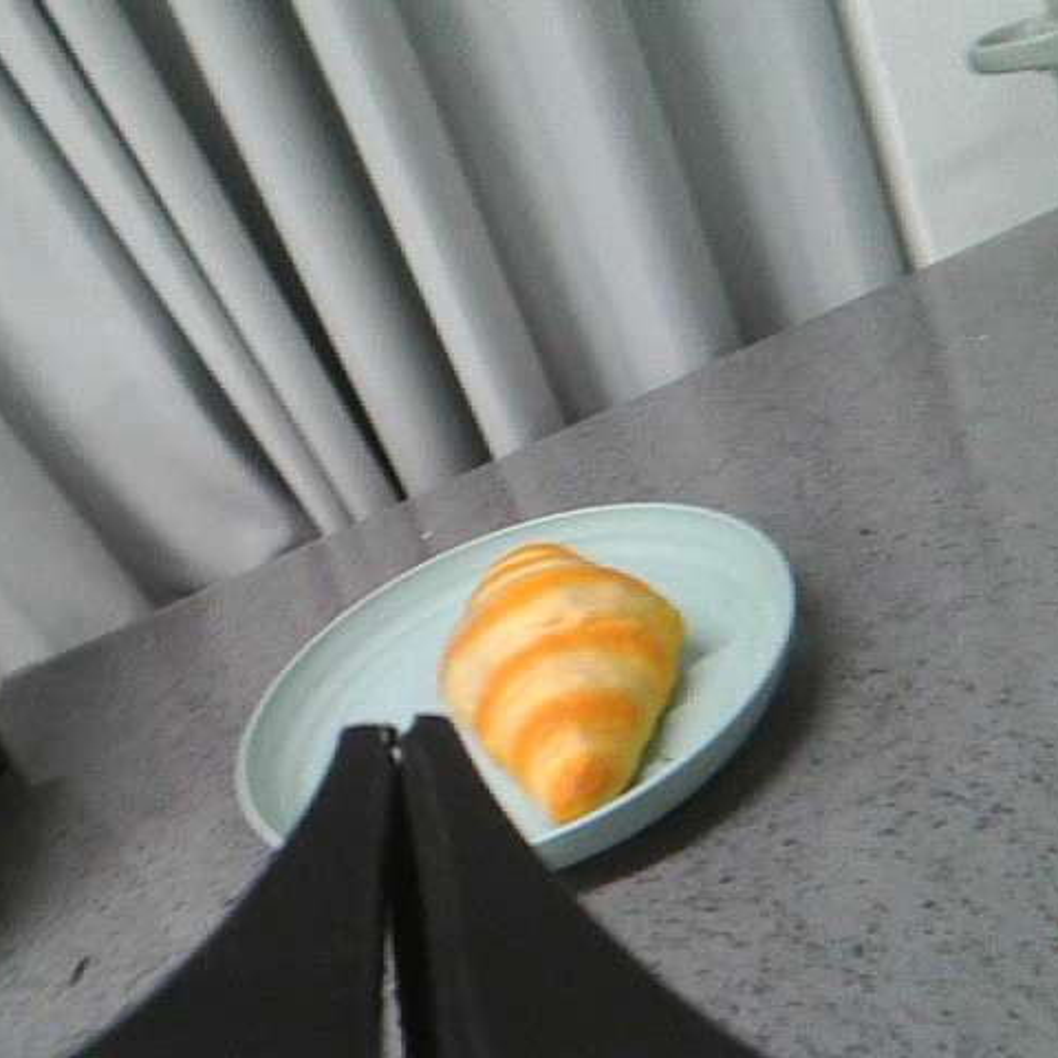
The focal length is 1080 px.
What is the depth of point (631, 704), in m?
0.32
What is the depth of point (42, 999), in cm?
36.2
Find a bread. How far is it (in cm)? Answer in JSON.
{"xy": [560, 666], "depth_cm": 32.9}
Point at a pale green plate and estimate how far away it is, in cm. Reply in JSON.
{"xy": [369, 666], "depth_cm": 45.3}
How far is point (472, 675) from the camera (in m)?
0.35
